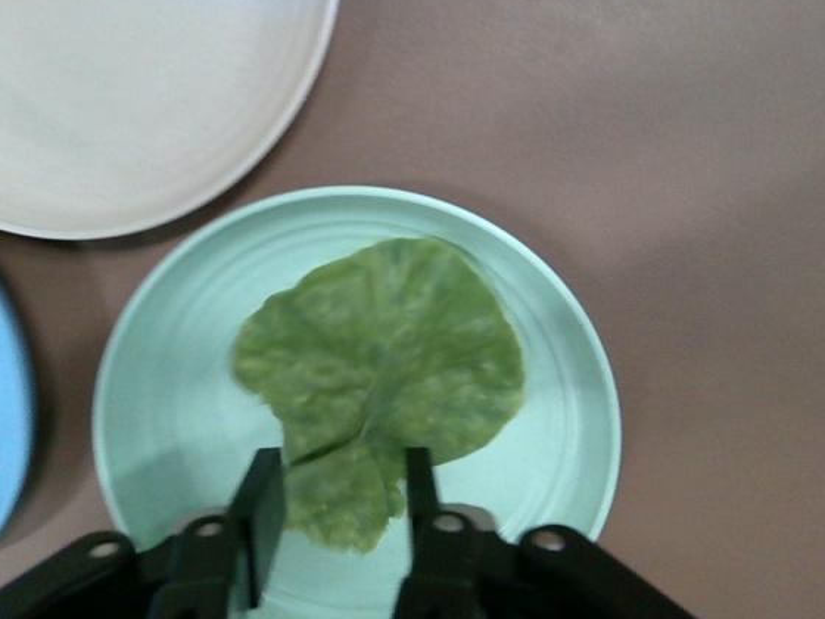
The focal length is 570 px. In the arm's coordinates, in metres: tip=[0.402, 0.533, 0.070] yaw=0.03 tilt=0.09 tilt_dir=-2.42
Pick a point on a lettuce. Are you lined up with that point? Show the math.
Lettuce: pixel (377, 376)
Spot straight below the gripper: (359, 403)
Offset right in the picture ≈ 0.007 m
Offset up in the picture ≈ 0.010 m
Picture right, in the arm's axes = (cos(yaw), sin(yaw)) = (cos(0.03), sin(0.03)) = (1.000, 0.030)
Picture up, in the arm's axes = (-sin(yaw), cos(yaw)) = (-0.030, 1.000)
Move = offset right × picture right + offset up × picture up = 0.007 × (1.000, 0.030) + 0.010 × (-0.030, 1.000) = (0.007, 0.010) m
Goal = tip + move = (0.402, 0.533) + (0.007, 0.010) = (0.409, 0.543) m
Distance to move = √(0.007² + 0.010²) = 0.012 m
Lined up (within 0.02 m)? 0.012 < 0.02, so yes
